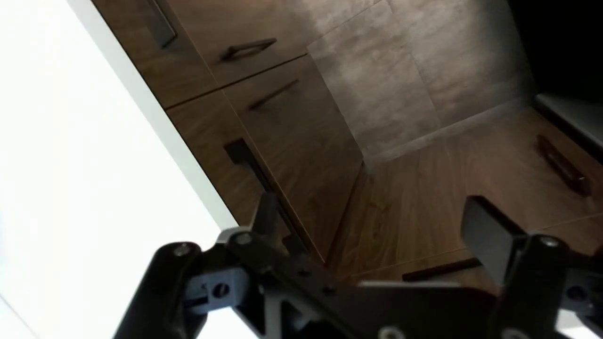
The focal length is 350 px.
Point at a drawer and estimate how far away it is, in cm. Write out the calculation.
Position in the image: (281, 100)
Opposite edges: (266, 71), (343, 209)
Apparent size = √((343 - 266)² + (209 - 71)²) = 158 px
True size ≈ 37.9 cm
Depth = focal length × true size / apparent size = 350 × 37.9 / 158 = 84.0 cm
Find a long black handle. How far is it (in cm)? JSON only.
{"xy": [258, 45], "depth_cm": 74.9}
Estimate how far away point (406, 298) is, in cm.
9.1
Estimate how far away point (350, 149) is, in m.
1.081
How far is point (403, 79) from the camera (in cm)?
112.7
